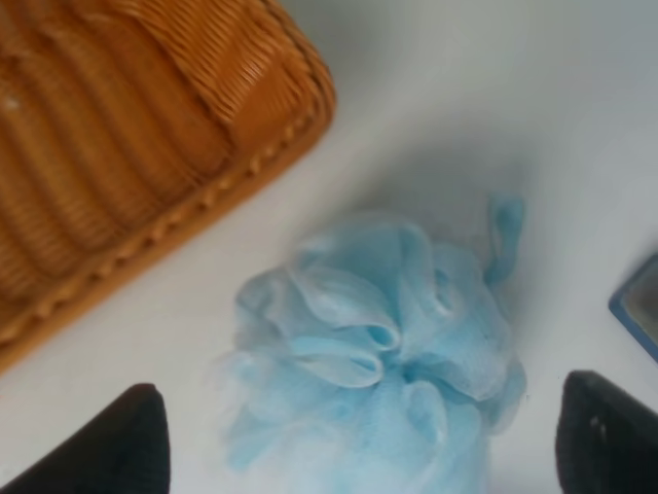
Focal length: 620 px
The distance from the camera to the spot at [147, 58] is 340 mm.
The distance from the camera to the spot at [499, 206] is 384 mm.
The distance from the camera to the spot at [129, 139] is 332 mm.
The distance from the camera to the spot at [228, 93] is 321 mm.
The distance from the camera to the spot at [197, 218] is 251 mm.
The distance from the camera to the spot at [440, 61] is 396 mm.
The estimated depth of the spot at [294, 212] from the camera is 362 mm.
